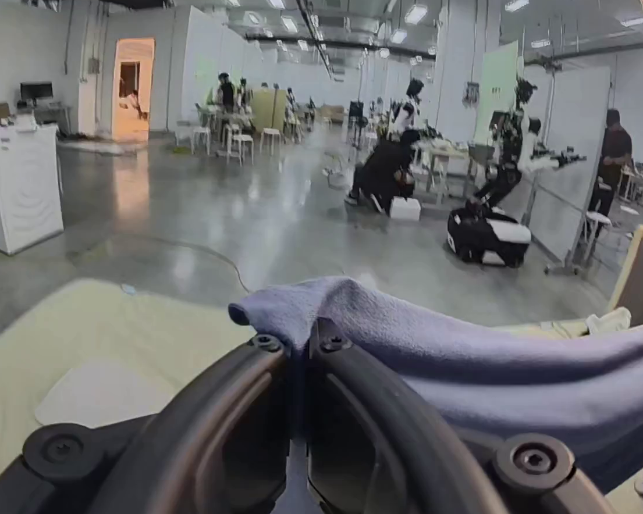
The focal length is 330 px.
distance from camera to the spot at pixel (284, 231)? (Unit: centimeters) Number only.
282.0
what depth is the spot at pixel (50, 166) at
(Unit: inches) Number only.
69.0
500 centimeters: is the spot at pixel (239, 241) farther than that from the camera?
Nope.
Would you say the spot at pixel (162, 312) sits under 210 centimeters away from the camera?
Yep.
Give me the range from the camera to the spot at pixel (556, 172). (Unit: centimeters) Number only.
262.0
